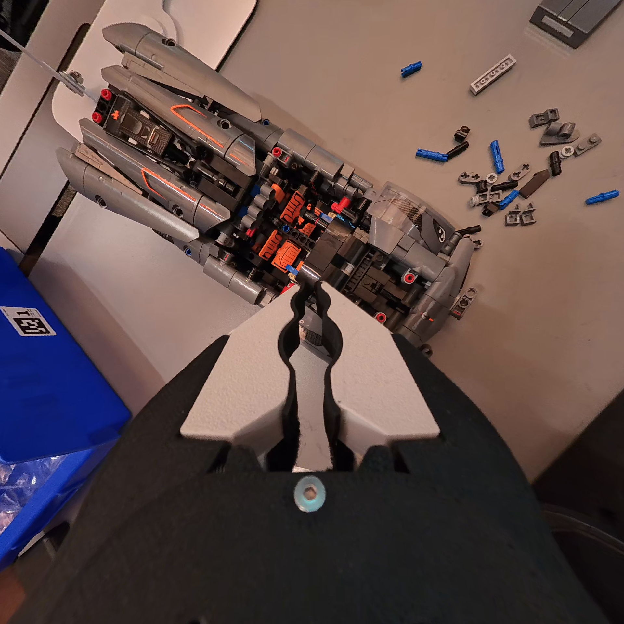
Is the pale table @ (x=371, y=84) nearer to the camera than the spot at (x=573, y=497), or the other way round? the spot at (x=573, y=497)
camera to the grey plate @ (x=493, y=74) distance pls
In millimeters, please. 198 mm
Estimate the camera's range to the spot at (x=210, y=288). In millimeters, please. 252 mm
